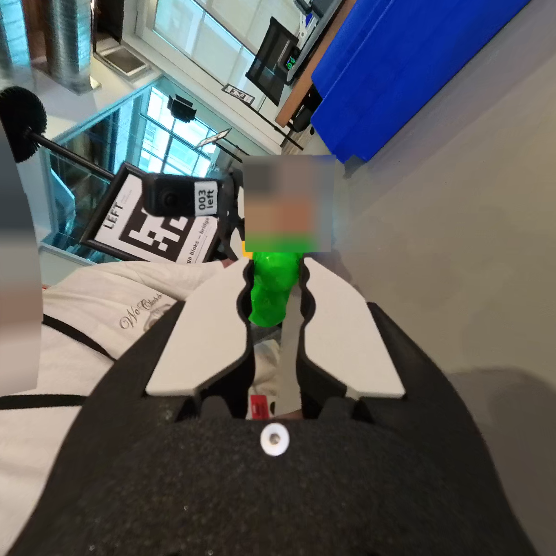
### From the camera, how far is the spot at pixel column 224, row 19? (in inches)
Looks like 142.6 in.

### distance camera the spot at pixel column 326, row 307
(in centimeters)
I'd say 9.1 cm.

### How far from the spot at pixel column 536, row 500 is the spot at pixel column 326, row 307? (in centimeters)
It comes to 12.2 cm.

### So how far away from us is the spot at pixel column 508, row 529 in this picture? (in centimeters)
Looks like 4.1 cm.

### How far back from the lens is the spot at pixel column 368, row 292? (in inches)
Somewhere near 9.0 in.

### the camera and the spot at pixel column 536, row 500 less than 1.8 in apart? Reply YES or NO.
NO

